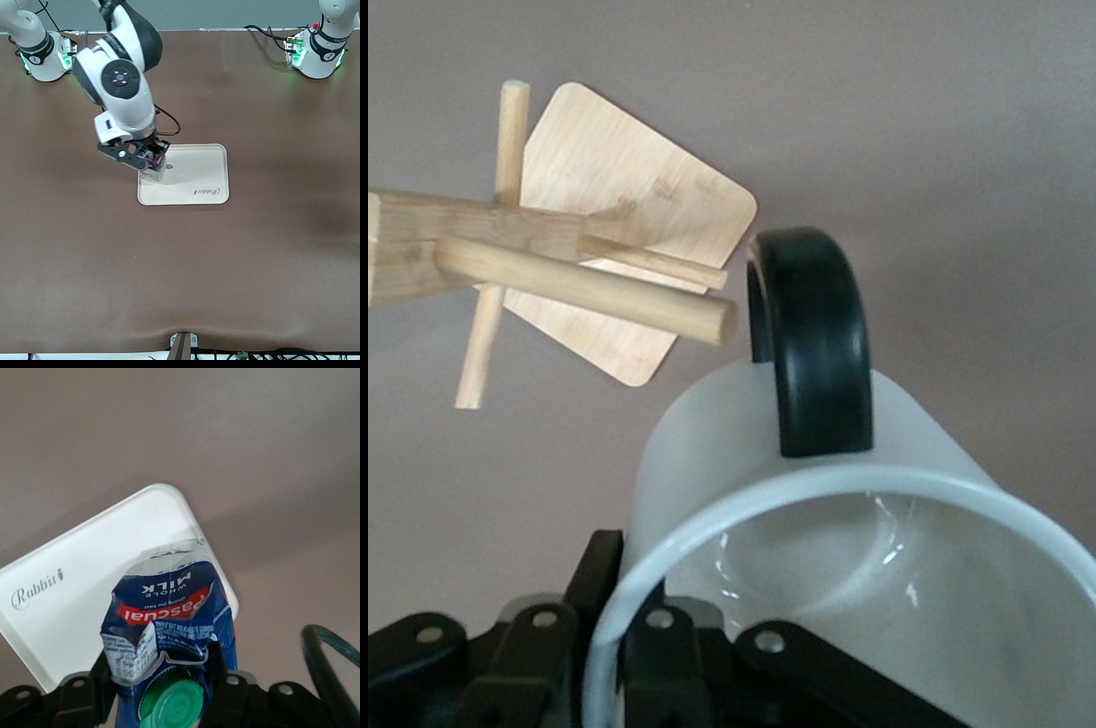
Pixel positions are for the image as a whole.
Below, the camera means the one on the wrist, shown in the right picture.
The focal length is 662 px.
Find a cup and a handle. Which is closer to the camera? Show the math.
Cup: at (913, 591), depth ≈ 17.9 cm
Handle: at (810, 344), depth ≈ 11.1 cm
Comparison: 11.1 < 17.9
Closer to the camera: handle
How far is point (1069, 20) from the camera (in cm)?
42.5
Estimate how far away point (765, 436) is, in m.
0.127
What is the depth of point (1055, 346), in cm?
45.7
